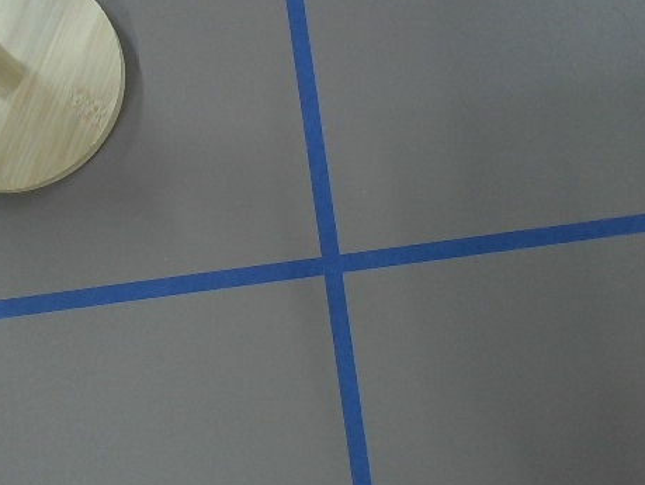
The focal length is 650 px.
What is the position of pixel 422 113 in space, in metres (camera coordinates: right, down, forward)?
(0.055, -0.072, 0.367)

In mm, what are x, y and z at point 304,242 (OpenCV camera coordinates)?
(-10, 0, 358)

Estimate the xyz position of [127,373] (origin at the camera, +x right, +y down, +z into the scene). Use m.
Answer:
(-0.105, 0.070, 0.347)

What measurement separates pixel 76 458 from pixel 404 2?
309 mm

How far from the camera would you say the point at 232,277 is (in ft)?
1.163

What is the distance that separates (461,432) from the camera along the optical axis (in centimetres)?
35.0

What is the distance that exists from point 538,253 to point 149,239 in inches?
8.38

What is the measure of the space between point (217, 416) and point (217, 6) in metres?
0.228

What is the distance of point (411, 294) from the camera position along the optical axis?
1.170 ft

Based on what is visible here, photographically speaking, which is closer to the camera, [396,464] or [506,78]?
[396,464]

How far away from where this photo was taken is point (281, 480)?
0.344 meters

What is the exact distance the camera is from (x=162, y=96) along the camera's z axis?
1.193ft

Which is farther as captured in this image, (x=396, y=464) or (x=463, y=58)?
(x=463, y=58)

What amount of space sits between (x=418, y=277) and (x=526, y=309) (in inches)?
2.40

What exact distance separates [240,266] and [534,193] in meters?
0.166

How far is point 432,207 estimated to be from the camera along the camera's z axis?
36.2cm

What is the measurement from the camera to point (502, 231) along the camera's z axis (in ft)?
1.187

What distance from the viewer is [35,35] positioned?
0.351 metres

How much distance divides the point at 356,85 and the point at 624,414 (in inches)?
9.06

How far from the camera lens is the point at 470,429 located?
350 millimetres
